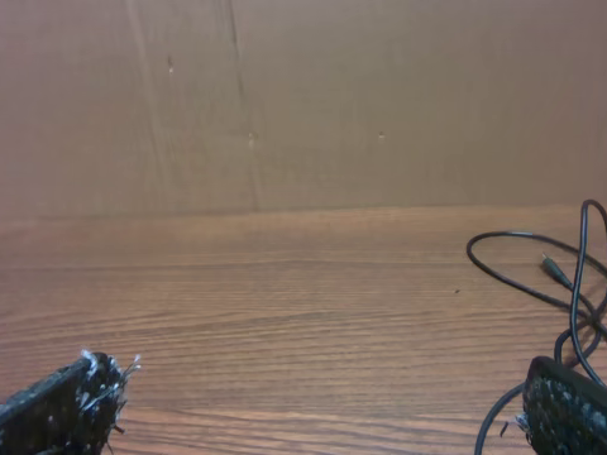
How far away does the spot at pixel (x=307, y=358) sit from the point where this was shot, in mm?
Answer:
Roughly 356 mm from the viewpoint.
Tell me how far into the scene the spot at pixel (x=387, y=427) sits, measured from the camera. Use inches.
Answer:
11.2 in, roughly.
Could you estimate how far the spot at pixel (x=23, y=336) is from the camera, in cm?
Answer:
The spot at pixel (x=23, y=336) sits about 42.6 cm away.
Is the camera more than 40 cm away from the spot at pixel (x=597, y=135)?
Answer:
Yes.
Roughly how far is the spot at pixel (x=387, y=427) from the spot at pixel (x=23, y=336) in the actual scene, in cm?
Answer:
My estimate is 37.0 cm.
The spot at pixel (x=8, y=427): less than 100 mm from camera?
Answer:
Yes.
